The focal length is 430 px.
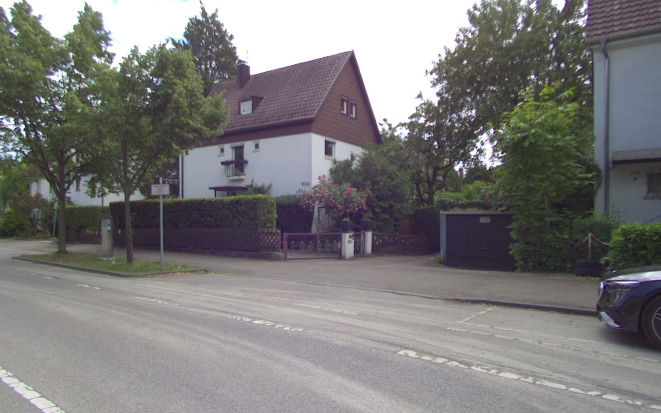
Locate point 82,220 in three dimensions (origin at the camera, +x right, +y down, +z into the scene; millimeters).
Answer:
(-15303, 818, 25596)

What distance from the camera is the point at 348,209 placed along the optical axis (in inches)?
747

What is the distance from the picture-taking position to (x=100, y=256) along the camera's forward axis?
17.5m

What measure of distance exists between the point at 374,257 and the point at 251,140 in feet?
33.0

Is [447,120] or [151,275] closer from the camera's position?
[151,275]

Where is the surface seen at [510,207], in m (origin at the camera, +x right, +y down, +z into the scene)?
(6.26, 0.03, 15.80)

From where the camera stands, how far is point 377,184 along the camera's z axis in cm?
2222

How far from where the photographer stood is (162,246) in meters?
20.4

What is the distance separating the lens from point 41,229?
1354 inches

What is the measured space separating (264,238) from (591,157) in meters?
10.7

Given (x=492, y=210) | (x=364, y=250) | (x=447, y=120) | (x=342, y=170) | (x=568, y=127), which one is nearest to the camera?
(x=568, y=127)

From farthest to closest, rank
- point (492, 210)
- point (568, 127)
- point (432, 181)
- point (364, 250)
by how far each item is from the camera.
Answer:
point (432, 181)
point (364, 250)
point (492, 210)
point (568, 127)

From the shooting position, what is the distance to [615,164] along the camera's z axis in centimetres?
1379

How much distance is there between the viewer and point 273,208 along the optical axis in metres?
16.2

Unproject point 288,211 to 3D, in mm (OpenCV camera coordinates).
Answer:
(-1973, 206, 19950)

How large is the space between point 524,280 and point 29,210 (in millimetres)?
34753

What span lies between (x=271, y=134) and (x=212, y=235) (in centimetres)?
778

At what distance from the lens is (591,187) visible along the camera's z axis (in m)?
14.0

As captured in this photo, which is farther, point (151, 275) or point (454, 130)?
point (454, 130)

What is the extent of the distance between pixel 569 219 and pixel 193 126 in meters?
11.1

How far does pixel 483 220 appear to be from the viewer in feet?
54.7

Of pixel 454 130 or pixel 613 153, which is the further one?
pixel 454 130

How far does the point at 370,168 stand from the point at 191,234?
8.81 metres
